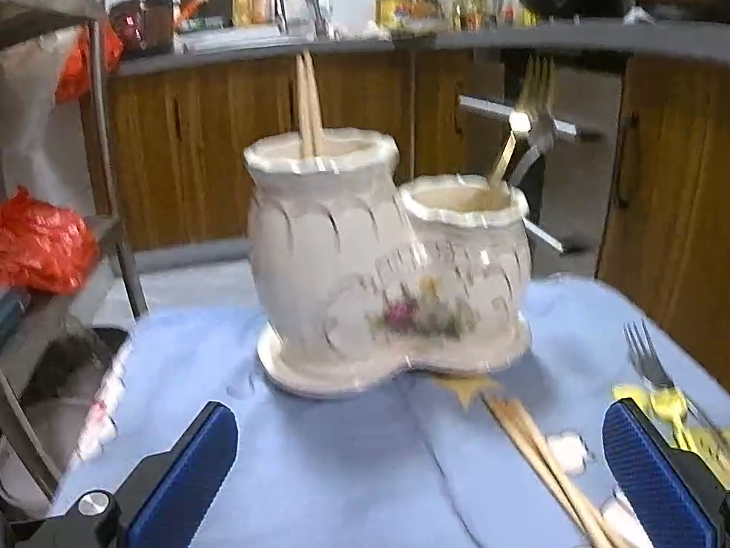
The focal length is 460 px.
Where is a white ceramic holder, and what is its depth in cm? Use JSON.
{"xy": [377, 278], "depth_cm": 24.1}
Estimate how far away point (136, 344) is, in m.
0.30
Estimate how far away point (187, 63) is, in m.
1.25
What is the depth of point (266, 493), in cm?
20.9
